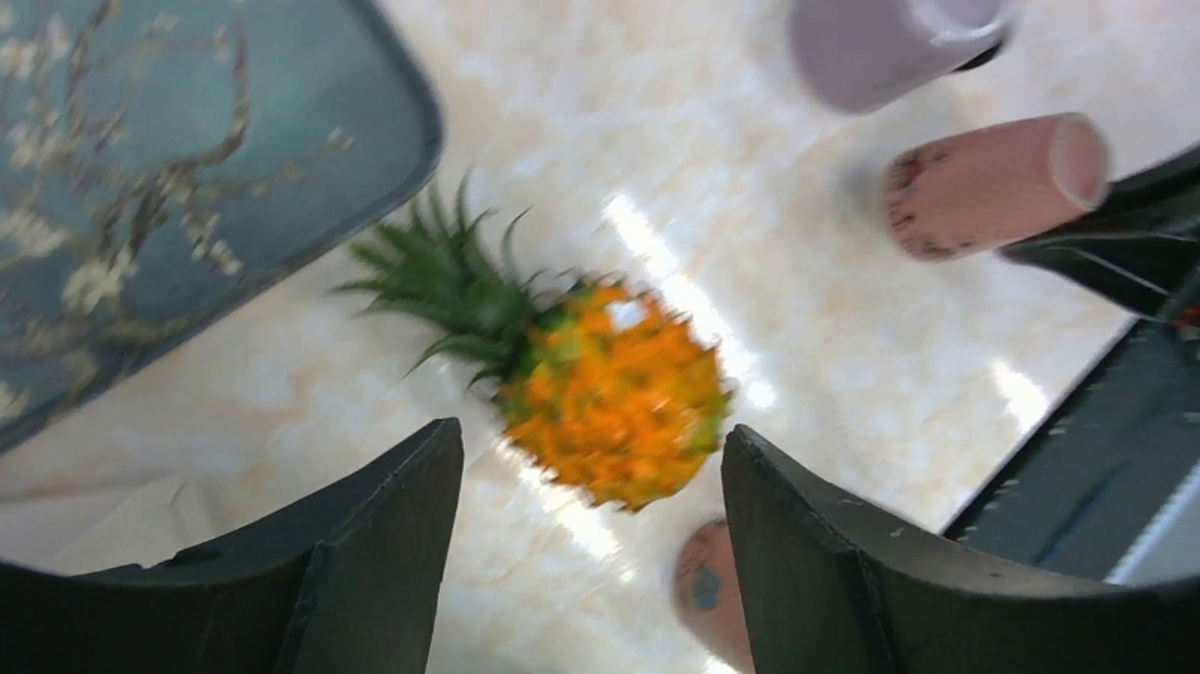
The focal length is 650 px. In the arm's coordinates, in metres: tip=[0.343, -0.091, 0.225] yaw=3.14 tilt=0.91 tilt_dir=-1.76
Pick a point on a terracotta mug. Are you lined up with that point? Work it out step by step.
Terracotta mug: pixel (999, 182)
Going straight down, the gripper lands at: (511, 408)
Offset right in the picture ≈ 0.230 m
Offset up in the picture ≈ 0.108 m
Picture right, in the arm's axes = (cos(yaw), sin(yaw)) = (cos(3.14), sin(3.14)) = (-1.000, 0.002)
Picture up, in the arm's axes = (-sin(yaw), cos(yaw)) = (-0.002, -1.000)
Move = offset right × picture right + offset up × picture up = 0.230 × (-1.000, 0.002) + 0.108 × (-0.002, -1.000) = (-0.230, -0.108) m
Goal = tip + move = (0.343, -0.091) + (-0.230, -0.108) = (0.113, -0.199) m
Length of the move = √((-0.230)² + (-0.108)²) = 0.254 m
Lined up (within 0.02 m)? 0.254 ≥ 0.02, so no
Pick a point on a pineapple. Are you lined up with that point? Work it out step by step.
Pineapple: pixel (613, 395)
Going straight down, the gripper lands at: (511, 408)
Offset right in the picture ≈ 0.039 m
Offset up in the picture ≈ 0.007 m
Picture right, in the arm's axes = (cos(yaw), sin(yaw)) = (cos(3.14), sin(3.14)) = (-1.000, 0.002)
Picture up, in the arm's axes = (-sin(yaw), cos(yaw)) = (-0.002, -1.000)
Move = offset right × picture right + offset up × picture up = 0.039 × (-1.000, 0.002) + 0.007 × (-0.002, -1.000) = (-0.039, -0.007) m
Goal = tip + move = (0.343, -0.091) + (-0.039, -0.007) = (0.304, -0.098) m
Length of the move = √((-0.039)² + (-0.007)²) = 0.040 m
Lined up (within 0.02 m)? 0.040 ≥ 0.02, so no
